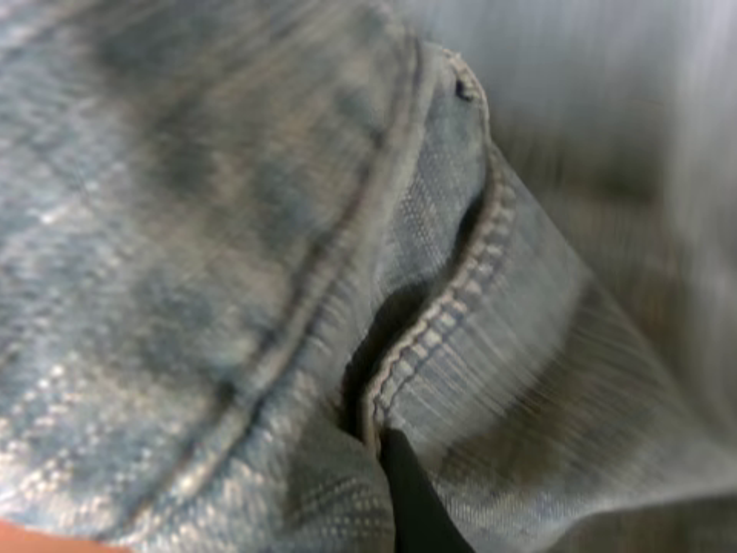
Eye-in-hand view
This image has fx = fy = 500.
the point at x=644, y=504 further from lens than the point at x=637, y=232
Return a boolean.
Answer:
true
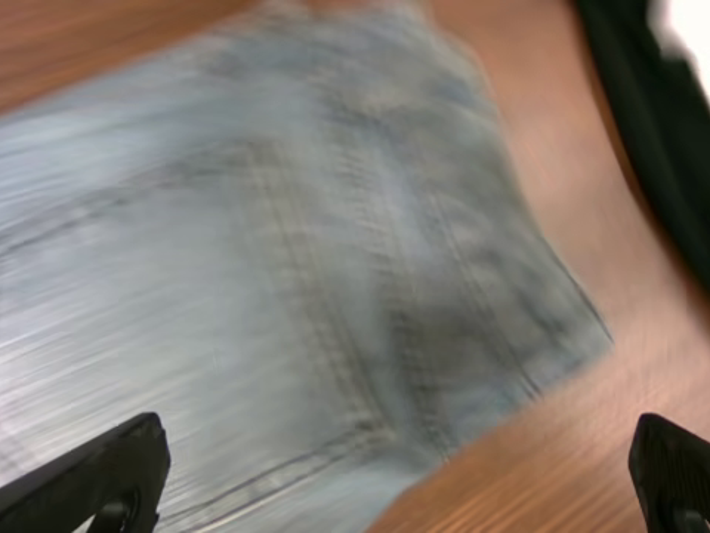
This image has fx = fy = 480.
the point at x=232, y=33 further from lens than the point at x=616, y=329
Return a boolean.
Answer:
false
